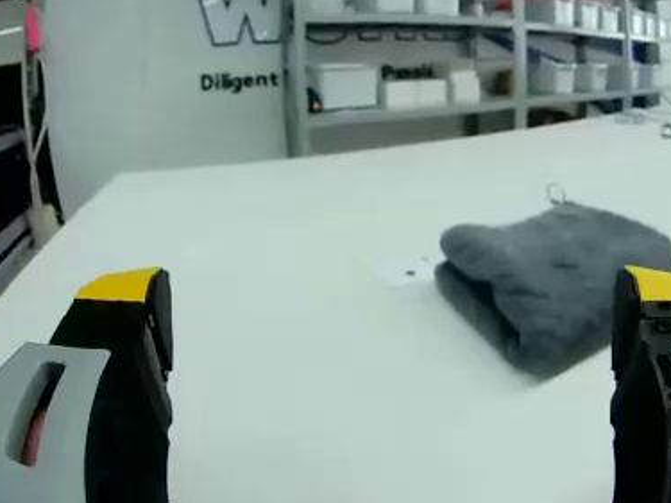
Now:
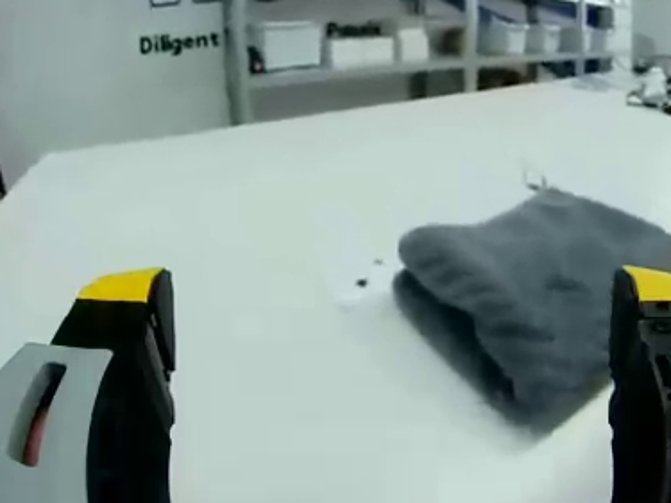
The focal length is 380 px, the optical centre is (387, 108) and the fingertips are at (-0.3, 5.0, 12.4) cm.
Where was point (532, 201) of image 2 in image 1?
[551, 211]
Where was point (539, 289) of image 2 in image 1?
[545, 266]
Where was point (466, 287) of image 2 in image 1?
[487, 263]
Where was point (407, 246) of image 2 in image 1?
[445, 239]
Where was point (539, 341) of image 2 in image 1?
[538, 298]
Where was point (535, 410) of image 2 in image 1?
[537, 355]
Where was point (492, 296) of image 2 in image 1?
[506, 268]
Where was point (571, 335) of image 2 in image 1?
[565, 297]
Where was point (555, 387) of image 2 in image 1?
[553, 335]
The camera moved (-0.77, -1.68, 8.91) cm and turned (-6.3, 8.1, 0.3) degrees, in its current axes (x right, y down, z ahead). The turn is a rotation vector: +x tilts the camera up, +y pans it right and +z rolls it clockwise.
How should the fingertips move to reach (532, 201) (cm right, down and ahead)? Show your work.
In image 1: (551, 211)
Lens distortion: too large to triangulate
Estimated depth ≈ 32.1 cm
Right of the camera ≈ 13.2 cm
Down from the camera ≈ 8.5 cm
Offset = (right, down, depth) - fingertips = (13.2, 8.5, 32.1) - (-0.3, 5.0, 12.4) = (13.5, 3.5, 19.7) cm
Would closing now pinch that exact spot? no
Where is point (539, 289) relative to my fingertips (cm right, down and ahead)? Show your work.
In image 1: (545, 266)
Lens distortion: large, but it has little effect on this depth
Without the rotation = (545, 266) rotated by (6.3, -8.1, -0.3) degrees = (481, 212)
Parallax in y = 212 - 289 = -77 px
Pixels from centre = 212 - 108 = 104 px
Depth = (focal length · move down - pixels from centre · move ahead) / parallax = (380 · (-1.68) - 104 · 8.91) / (-77) = (-638.4 - 926.64) / (-77) = -1565.04 / (-77) = 20.3 cm
Right of the camera ≈ 9.4 cm
Down from the camera ≈ 11.2 cm
Offset = (right, down, depth) - fingertips = (9.4, 11.2, 20.3) - (-0.3, 5.0, 12.4) = (9.7, 6.2, 7.9) cm
Would closing now pinch that exact spot? no
